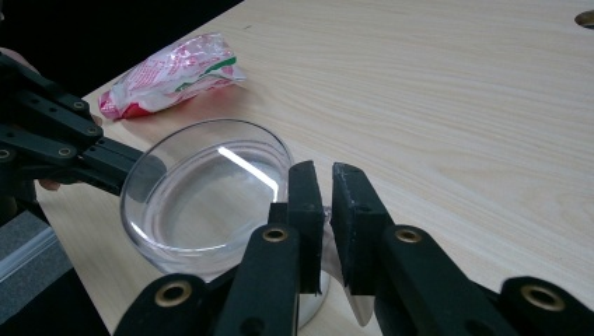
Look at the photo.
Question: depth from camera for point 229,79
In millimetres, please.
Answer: 330

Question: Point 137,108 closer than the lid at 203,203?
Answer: No

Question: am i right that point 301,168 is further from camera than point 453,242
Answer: No

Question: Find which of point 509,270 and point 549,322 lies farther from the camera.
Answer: point 509,270

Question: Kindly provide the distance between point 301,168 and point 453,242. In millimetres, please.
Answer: 142

